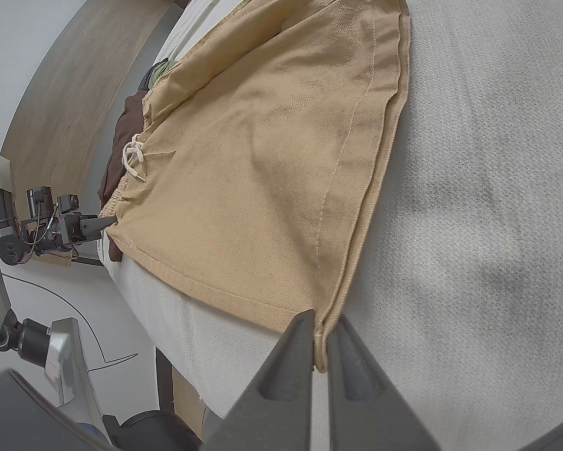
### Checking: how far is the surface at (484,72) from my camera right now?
The surface at (484,72) sits about 2.6 in away.

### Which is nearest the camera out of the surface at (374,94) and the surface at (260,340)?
The surface at (374,94) sits closer.

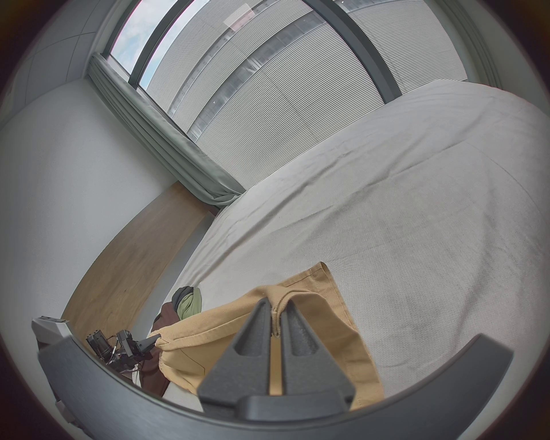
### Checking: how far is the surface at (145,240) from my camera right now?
The surface at (145,240) sits about 30.8 in away.

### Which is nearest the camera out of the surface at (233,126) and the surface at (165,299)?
The surface at (165,299) sits closer.

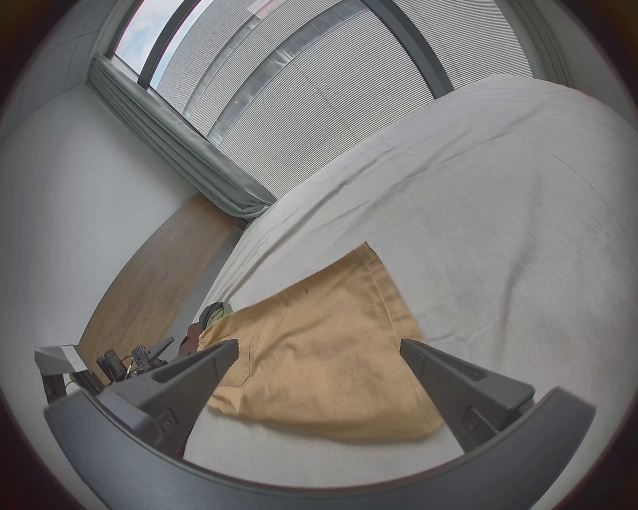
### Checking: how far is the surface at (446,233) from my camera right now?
The surface at (446,233) sits about 7.5 in away.

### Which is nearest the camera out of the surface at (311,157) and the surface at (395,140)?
The surface at (395,140) sits closer.

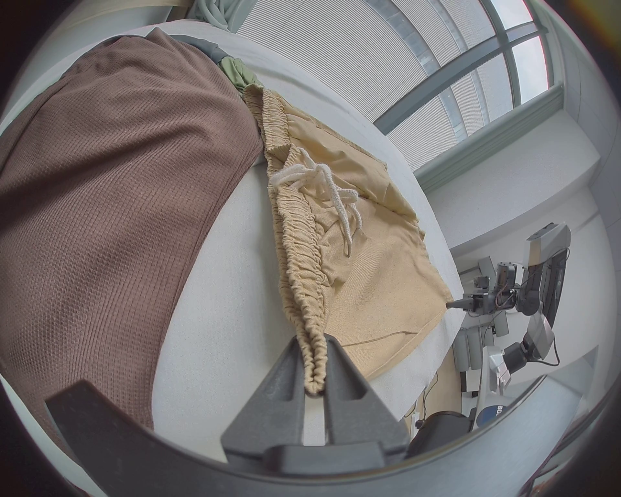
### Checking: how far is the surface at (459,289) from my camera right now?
The surface at (459,289) sits about 26.9 in away.

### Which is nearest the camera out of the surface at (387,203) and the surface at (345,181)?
The surface at (345,181) sits closer.

